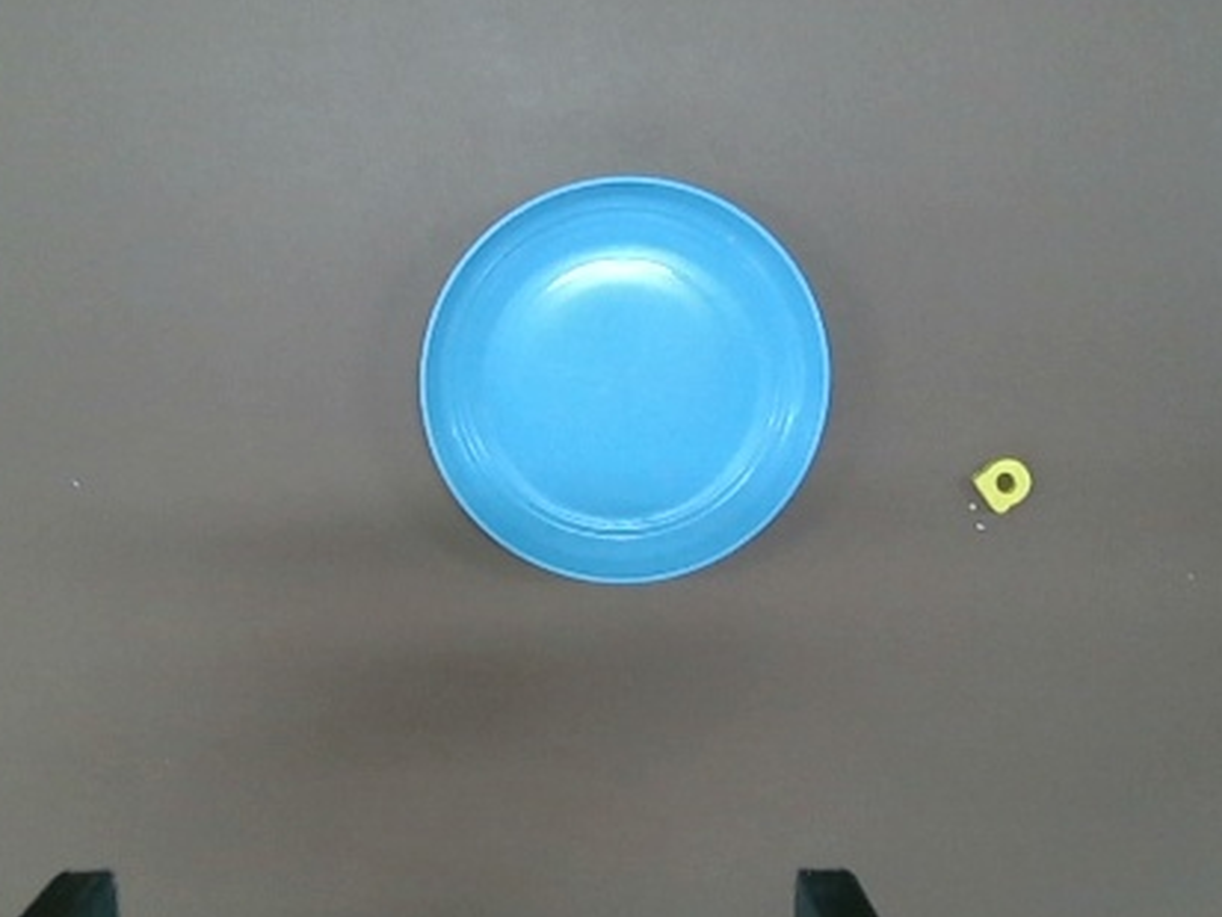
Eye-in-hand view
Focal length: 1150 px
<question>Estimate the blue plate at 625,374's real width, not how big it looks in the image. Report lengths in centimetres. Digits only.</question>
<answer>19.6</answer>
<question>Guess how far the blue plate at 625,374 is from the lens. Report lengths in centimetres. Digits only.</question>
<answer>57.0</answer>
